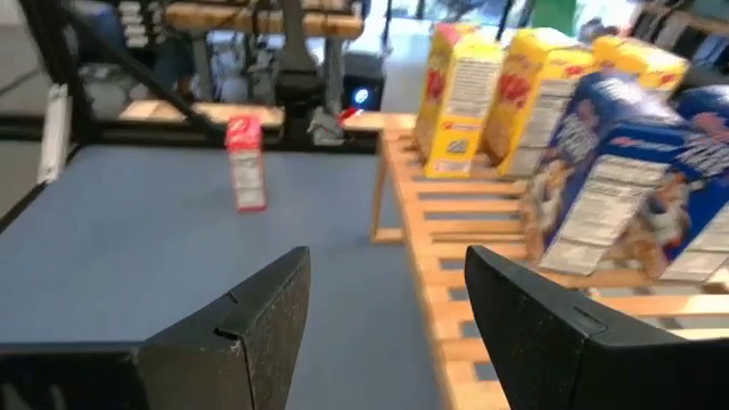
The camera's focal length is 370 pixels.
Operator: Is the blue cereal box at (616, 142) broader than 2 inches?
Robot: yes
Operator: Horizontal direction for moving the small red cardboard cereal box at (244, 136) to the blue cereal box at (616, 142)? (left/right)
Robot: right
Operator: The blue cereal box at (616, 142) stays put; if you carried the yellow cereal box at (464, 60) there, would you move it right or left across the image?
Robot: right
